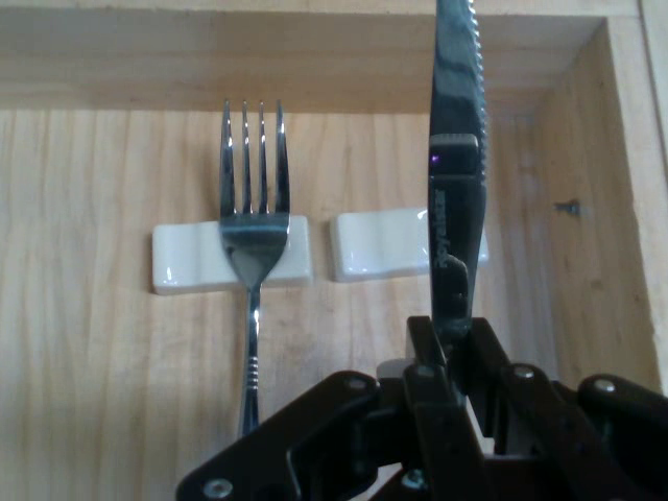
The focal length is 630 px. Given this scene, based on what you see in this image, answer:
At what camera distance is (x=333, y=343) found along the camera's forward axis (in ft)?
1.04

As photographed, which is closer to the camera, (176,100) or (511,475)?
(511,475)

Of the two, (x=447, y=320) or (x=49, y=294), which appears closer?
(x=447, y=320)

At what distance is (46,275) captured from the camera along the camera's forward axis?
1.039ft

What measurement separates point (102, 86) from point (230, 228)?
0.328 feet

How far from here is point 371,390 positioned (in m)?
0.13

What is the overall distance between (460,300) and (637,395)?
1.99 inches

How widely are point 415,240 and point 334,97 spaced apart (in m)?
0.09

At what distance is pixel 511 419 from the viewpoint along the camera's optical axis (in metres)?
0.13

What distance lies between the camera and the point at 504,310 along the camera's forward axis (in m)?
0.33

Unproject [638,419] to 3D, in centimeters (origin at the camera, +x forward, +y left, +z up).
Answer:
(12.7, -6.0, -3.4)

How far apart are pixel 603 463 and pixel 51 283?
0.28 metres

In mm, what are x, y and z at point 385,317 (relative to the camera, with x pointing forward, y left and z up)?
(322, -26, -35)

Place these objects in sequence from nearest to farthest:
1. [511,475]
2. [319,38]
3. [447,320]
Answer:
[511,475] → [447,320] → [319,38]

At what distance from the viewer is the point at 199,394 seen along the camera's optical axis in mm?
307

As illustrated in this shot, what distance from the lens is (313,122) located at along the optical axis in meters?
0.35

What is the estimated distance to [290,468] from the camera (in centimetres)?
10.7

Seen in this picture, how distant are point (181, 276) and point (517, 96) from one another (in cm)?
19.8

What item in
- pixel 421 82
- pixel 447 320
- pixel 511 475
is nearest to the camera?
pixel 511 475

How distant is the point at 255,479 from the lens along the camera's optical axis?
0.339 ft

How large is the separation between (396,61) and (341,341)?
0.462ft

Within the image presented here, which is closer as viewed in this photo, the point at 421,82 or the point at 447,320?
the point at 447,320

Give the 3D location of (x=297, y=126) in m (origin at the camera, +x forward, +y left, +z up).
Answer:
(0.347, 0.020, 0.068)
